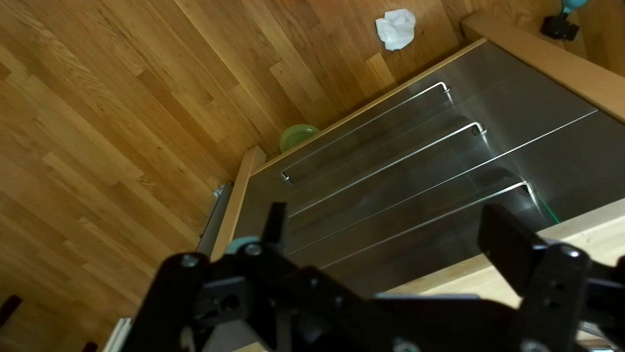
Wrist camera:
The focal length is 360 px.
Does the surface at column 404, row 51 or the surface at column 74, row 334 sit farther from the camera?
surface at column 74, row 334
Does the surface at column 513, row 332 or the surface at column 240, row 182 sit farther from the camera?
surface at column 240, row 182
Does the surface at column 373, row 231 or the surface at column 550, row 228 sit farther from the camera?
surface at column 373, row 231
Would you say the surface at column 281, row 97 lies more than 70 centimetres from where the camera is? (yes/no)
yes
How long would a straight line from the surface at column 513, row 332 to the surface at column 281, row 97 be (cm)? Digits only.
124.9
